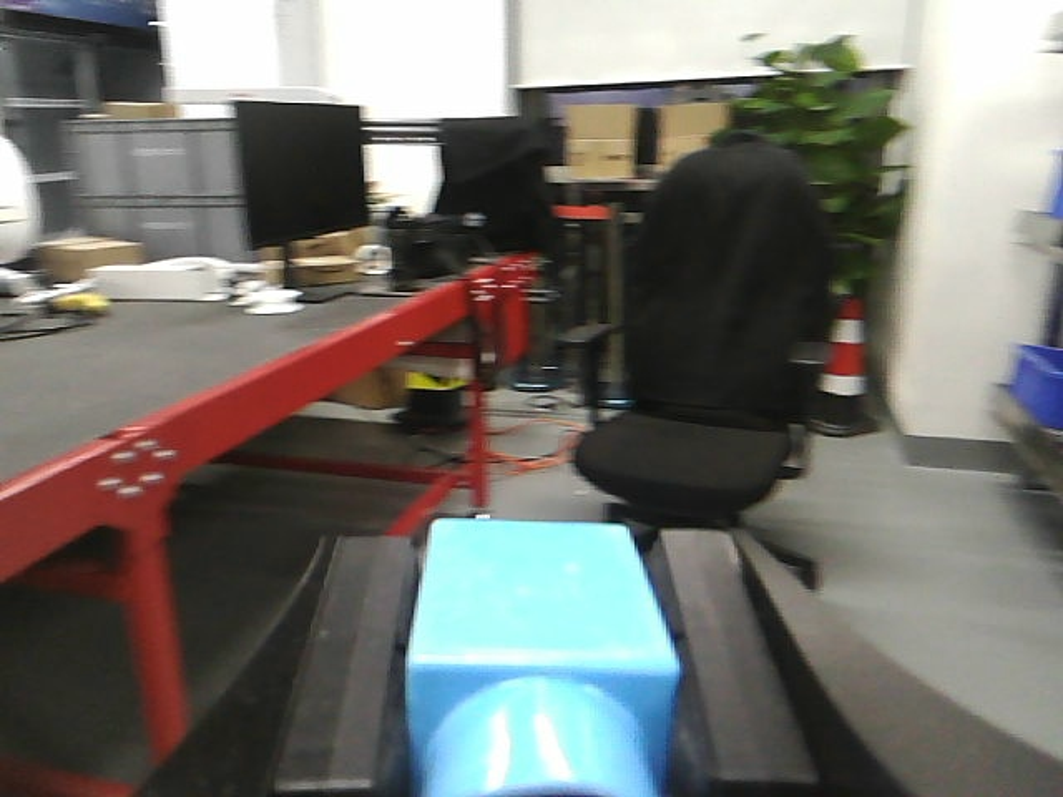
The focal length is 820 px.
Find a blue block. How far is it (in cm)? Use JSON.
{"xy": [540, 621], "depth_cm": 8.8}
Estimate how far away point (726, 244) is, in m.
2.079
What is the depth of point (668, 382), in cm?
215.0
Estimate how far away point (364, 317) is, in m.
1.759
